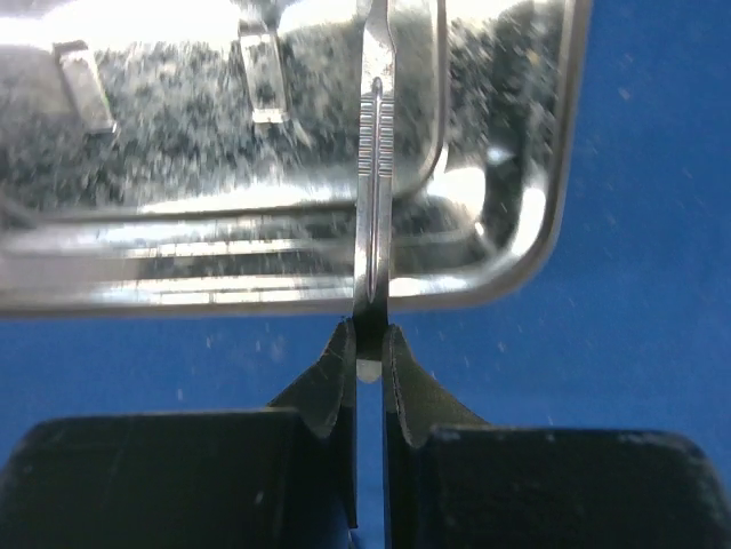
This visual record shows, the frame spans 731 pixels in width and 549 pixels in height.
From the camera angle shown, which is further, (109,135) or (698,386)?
(698,386)

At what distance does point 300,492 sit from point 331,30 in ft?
0.421

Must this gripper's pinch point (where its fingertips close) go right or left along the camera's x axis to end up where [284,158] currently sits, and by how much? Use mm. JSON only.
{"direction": "left", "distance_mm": 29}

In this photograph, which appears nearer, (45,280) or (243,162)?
(243,162)

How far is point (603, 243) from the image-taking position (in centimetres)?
15.8

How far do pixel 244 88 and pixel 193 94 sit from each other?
0.017 m

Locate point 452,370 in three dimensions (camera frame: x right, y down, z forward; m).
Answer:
(0.033, 0.037, 0.188)

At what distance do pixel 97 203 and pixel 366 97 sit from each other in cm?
10.7

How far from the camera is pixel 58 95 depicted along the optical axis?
0.143m

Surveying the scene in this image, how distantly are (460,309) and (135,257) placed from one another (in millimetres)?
127

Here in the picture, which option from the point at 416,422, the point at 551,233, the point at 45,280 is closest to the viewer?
the point at 416,422

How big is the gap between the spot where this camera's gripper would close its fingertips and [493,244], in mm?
55

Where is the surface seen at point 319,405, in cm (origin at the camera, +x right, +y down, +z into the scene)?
(-1.0, 2.2, 8.1)

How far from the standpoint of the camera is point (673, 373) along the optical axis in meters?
0.182

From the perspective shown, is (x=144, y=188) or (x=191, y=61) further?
(x=144, y=188)

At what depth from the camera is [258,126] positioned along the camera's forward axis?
14.5cm

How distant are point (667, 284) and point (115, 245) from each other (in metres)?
0.206

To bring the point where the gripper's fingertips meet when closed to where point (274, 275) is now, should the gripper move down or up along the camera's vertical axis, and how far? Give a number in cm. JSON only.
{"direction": "up", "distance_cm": 2.0}

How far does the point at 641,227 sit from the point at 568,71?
6.1 cm

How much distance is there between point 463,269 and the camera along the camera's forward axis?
165 mm

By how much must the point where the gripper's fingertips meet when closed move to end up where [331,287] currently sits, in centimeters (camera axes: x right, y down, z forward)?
(-1.5, -1.6, 2.3)

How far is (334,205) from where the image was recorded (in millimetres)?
157

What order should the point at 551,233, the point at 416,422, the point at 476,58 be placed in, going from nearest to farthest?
the point at 416,422, the point at 476,58, the point at 551,233

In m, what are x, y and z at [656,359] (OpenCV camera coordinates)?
(0.113, 0.031, 0.179)

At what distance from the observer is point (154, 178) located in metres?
0.156

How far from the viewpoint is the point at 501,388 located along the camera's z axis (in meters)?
0.191

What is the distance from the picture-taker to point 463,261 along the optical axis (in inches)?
6.45
